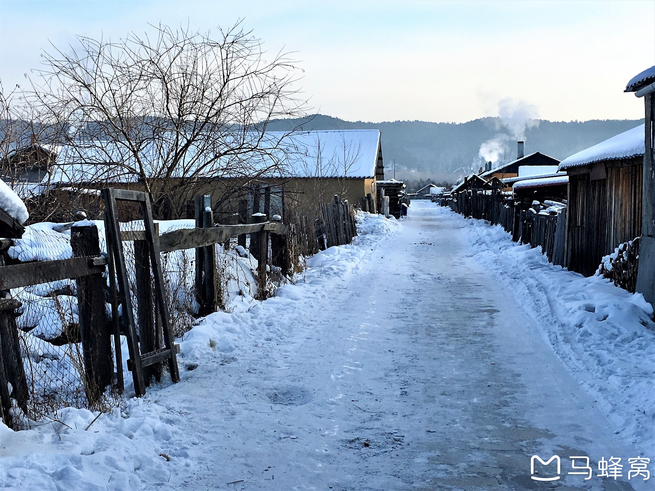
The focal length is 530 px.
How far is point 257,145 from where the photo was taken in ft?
32.1

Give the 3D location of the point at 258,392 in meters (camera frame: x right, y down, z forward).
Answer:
(-0.60, 1.28, 4.64)

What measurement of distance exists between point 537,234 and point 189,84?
929 centimetres

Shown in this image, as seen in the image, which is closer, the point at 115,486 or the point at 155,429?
the point at 115,486

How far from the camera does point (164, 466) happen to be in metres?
3.36

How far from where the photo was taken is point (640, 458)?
3.41 m

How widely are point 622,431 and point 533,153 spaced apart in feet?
193

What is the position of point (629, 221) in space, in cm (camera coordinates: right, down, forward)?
(496, -39, 870)

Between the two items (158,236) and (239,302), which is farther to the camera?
(239,302)

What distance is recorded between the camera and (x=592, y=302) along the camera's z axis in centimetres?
712

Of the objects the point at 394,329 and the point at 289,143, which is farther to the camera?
the point at 289,143

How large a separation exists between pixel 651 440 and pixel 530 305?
440cm

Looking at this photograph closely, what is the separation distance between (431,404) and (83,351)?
113 inches

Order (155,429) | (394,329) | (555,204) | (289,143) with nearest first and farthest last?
(155,429)
(394,329)
(289,143)
(555,204)

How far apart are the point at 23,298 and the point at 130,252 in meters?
1.12

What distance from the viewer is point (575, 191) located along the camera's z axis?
11.4 m

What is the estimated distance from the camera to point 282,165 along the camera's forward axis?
10.4m

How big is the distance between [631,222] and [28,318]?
8756mm

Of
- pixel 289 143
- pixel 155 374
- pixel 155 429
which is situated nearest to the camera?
pixel 155 429

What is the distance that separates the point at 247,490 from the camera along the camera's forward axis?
316cm

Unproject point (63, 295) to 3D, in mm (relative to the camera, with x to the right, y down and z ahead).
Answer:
(-2965, 566, 5949)

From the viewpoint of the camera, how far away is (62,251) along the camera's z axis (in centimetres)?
587

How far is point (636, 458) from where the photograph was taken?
3.43 m
